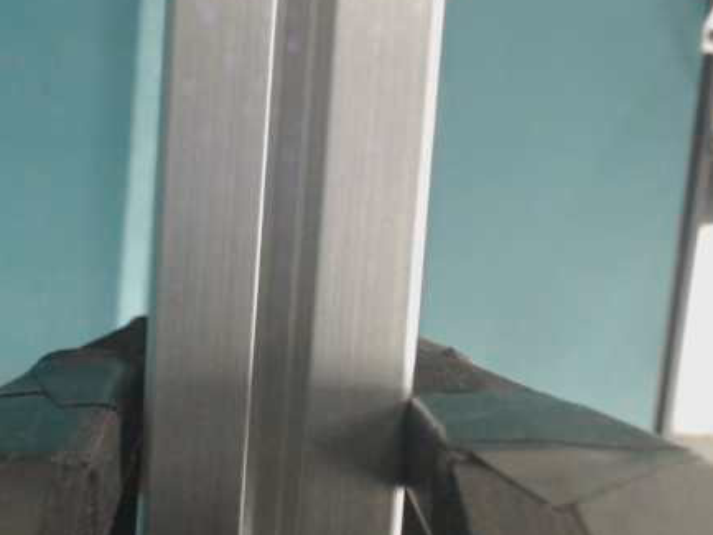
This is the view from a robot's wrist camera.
[INFO] sensor-to-spot at [181, 206] distance: 10.6 centimetres.
[INFO] the spot at [389, 450] range from camera: 11.1 centimetres.
[INFO] estimated depth of the spot at [190, 109]: 10.5 centimetres.
[INFO] the spot at [377, 405] camera range: 11.1 centimetres.
[INFO] depth at the spot at [175, 231]: 10.6 centimetres.
